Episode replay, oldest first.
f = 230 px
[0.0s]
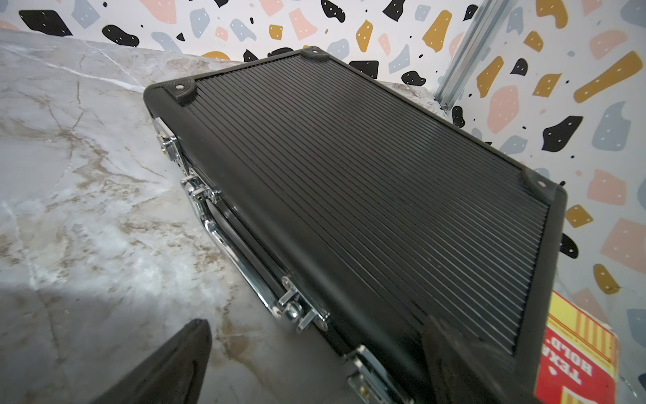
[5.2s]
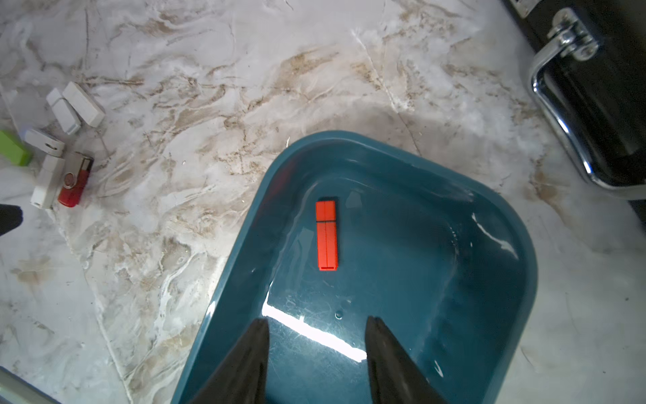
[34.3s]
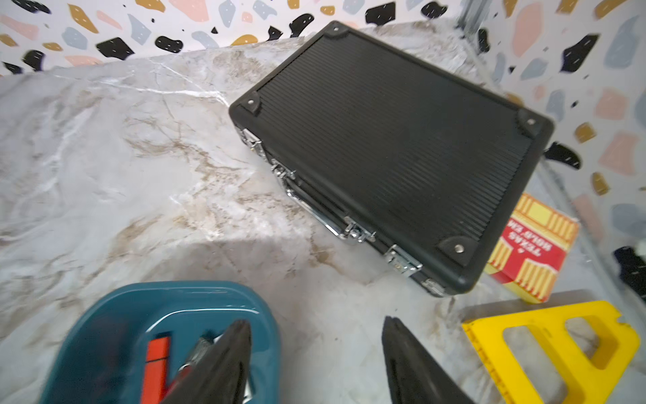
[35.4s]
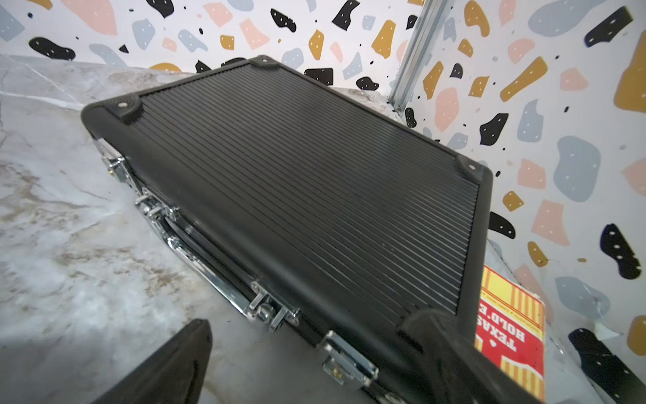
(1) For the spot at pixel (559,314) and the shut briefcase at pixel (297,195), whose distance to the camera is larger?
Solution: The spot at pixel (559,314).
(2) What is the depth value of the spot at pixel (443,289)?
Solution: 12.6 cm.
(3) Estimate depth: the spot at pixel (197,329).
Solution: 8.6 cm.
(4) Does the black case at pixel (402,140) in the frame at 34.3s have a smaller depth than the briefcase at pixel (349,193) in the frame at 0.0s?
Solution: Nope.
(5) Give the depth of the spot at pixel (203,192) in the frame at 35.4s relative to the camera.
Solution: 13.6 cm.
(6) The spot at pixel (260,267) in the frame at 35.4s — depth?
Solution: 11.7 cm.
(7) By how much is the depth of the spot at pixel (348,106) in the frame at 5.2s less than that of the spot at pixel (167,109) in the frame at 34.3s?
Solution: 14.6 cm.
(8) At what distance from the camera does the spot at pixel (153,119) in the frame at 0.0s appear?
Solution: 17.4 cm.
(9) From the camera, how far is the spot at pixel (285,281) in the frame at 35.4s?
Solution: 11.2 cm.
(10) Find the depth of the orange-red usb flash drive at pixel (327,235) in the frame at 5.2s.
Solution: 19.1 cm.
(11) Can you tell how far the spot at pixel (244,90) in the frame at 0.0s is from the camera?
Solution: 19.7 cm.
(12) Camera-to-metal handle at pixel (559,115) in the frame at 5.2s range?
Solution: 17.1 cm.
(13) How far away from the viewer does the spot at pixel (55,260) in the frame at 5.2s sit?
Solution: 25.0 cm.
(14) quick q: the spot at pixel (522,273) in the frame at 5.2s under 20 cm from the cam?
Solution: Yep.
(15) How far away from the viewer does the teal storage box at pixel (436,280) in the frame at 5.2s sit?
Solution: 18.1 cm.
